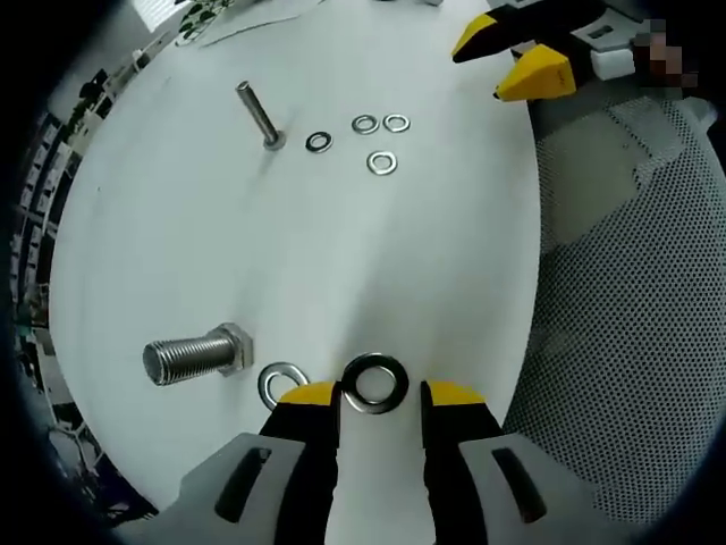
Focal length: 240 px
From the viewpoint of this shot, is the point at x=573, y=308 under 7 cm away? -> no
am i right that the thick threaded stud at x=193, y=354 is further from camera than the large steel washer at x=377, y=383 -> no
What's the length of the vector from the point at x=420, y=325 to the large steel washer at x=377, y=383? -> That's roughly 4.0 cm.
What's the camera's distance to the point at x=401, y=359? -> 12.5 cm from the camera.
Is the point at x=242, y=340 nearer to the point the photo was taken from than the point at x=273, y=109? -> yes
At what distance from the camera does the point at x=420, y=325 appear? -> I'd say 12.7 cm.
